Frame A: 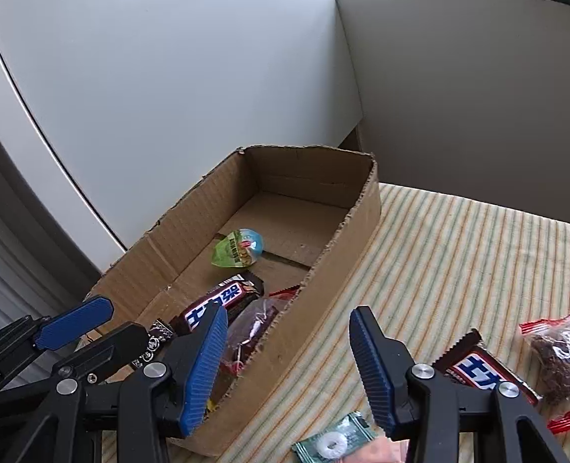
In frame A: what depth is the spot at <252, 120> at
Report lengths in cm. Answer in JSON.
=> {"result_cm": 43.8}
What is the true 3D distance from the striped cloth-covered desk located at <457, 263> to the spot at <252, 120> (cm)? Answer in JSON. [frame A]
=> {"result_cm": 34.8}
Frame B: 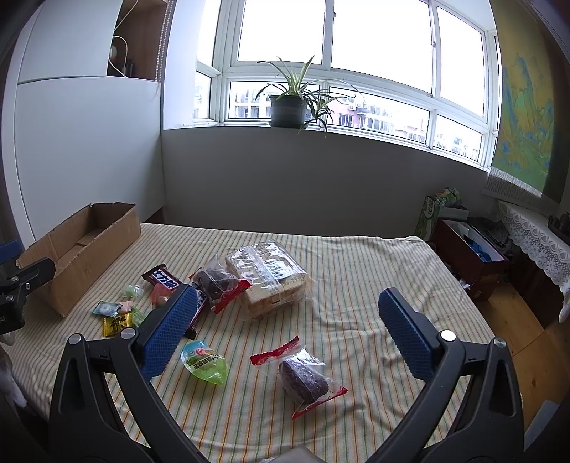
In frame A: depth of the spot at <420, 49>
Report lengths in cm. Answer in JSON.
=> {"result_cm": 50.8}
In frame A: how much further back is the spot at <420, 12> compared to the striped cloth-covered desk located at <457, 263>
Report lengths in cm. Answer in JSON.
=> {"result_cm": 23.0}
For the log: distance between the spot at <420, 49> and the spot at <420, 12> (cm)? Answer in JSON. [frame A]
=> {"result_cm": 8.5}
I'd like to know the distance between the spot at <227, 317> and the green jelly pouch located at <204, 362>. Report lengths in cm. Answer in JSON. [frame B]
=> {"result_cm": 7.9}
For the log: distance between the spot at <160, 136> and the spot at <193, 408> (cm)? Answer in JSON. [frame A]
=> {"result_cm": 32.6}
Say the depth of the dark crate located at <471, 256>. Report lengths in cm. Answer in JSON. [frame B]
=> {"result_cm": 51.9}
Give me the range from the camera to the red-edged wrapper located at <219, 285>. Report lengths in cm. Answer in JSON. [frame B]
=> {"result_cm": 23.9}
